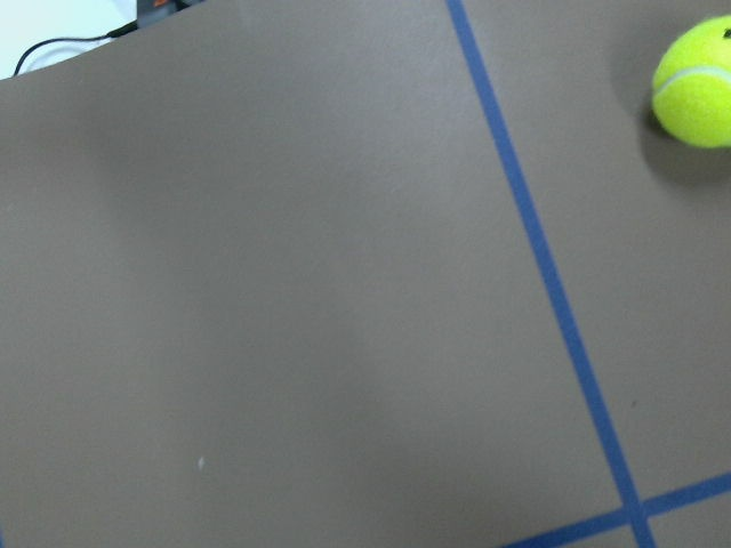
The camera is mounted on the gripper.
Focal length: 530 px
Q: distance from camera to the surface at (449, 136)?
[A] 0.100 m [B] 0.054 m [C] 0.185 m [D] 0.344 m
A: D
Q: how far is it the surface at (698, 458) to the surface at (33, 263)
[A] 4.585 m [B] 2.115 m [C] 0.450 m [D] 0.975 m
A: C
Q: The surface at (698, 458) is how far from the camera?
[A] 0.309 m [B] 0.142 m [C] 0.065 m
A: A
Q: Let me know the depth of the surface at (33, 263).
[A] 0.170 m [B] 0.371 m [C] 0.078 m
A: B
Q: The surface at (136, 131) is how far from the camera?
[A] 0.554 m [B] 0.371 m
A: B
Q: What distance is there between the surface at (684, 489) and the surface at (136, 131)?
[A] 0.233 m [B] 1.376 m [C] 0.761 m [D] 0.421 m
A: D
